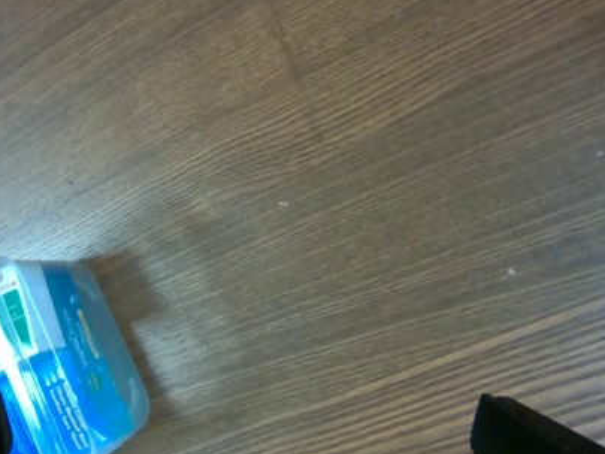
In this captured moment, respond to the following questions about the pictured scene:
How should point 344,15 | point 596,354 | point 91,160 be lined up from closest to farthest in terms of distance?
1. point 596,354
2. point 344,15
3. point 91,160

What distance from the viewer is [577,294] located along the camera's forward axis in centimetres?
24.4

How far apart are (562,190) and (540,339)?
0.241ft

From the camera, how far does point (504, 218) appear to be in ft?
0.826

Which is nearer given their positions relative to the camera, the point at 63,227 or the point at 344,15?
the point at 344,15

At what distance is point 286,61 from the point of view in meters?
0.275

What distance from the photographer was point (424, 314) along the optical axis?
0.844ft

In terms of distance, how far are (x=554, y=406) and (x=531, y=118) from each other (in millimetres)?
141

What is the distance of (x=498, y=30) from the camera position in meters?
0.255

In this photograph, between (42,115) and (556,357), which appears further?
(42,115)

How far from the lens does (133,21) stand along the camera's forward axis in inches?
11.61

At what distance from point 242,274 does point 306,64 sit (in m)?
0.123

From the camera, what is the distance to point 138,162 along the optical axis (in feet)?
0.956

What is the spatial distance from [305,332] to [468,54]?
0.551ft

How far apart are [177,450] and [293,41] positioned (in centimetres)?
24.9

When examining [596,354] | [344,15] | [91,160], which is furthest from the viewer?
[91,160]

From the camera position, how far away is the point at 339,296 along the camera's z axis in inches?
10.46

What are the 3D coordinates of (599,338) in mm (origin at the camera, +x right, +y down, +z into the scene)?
(140, 53, 242)

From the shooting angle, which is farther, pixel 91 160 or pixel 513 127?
pixel 91 160

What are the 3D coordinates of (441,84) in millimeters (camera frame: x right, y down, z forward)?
(71, -73, 259)

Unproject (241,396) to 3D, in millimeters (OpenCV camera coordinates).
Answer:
(-36, 98, 274)

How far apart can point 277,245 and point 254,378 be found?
7.7 centimetres

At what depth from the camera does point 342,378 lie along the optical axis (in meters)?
0.264
